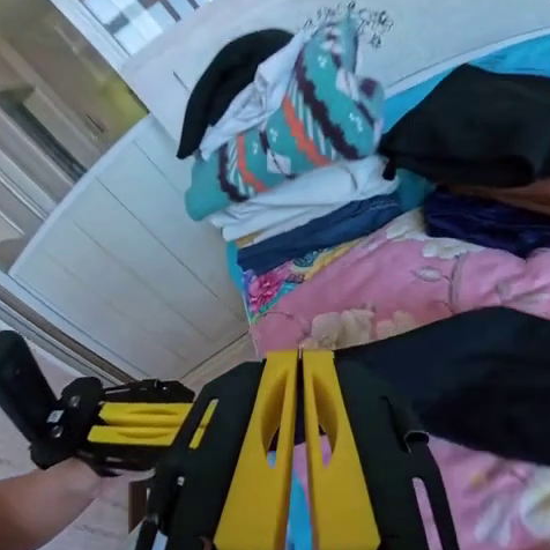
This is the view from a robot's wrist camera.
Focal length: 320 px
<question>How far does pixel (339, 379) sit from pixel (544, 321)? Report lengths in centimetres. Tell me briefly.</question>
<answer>A straight line from pixel (544, 321) to pixel (339, 379) would be 33.6cm long.</answer>
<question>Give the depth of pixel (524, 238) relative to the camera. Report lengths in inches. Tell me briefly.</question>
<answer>Pixel (524, 238) sits 15.1in from the camera.</answer>
